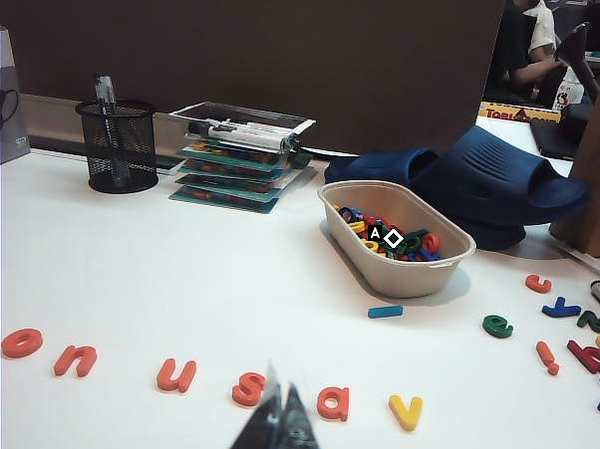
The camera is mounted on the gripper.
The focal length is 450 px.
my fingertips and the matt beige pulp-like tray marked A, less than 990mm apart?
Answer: yes
